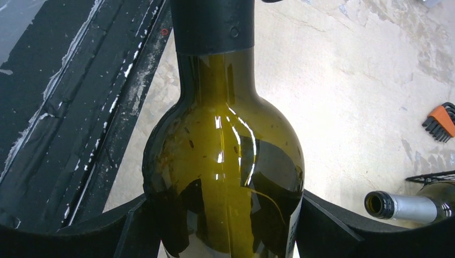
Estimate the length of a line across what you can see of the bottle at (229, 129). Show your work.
True span ≈ 5.7 cm
Opposite edges: (153, 129), (292, 129)
Span in pixels = 292 − 153 = 139 px
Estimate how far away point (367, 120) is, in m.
0.339
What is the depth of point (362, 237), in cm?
6.3
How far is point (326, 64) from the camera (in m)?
0.350
